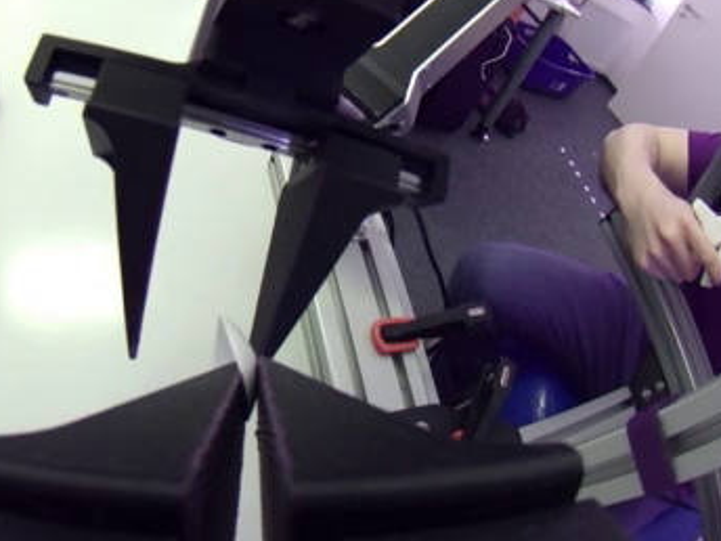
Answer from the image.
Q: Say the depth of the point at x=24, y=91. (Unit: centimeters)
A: 41.2
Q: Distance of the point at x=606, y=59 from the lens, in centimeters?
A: 315.7
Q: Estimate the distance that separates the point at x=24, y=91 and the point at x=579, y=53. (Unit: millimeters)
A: 3649
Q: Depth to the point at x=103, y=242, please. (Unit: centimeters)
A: 36.8
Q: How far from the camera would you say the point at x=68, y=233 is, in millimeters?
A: 358
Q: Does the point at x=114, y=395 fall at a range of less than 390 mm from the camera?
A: yes
